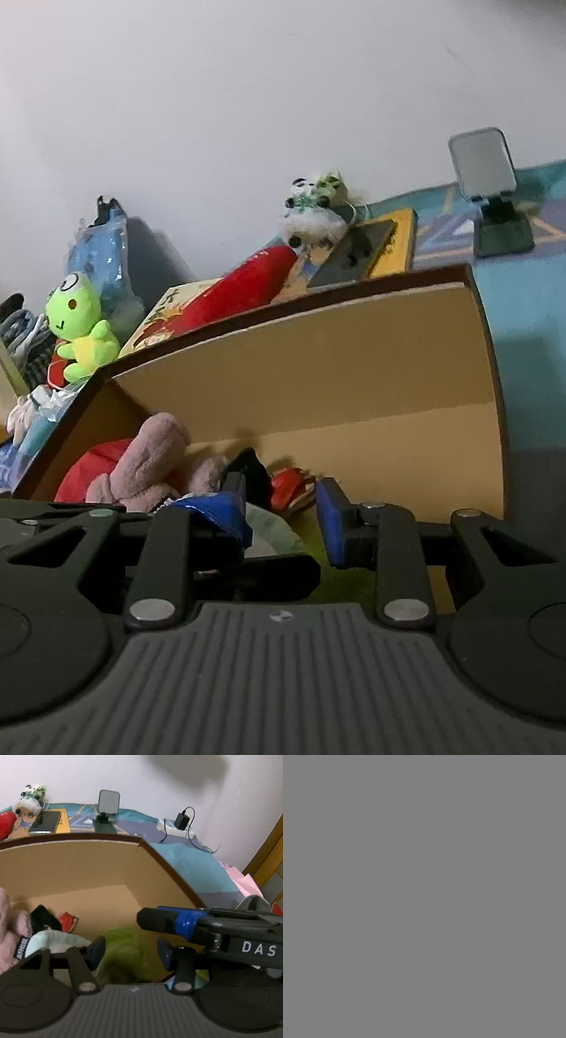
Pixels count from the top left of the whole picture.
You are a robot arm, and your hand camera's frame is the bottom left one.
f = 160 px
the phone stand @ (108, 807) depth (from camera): 0.45m
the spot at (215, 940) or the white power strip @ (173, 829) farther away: the white power strip @ (173, 829)
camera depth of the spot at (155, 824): 0.66m
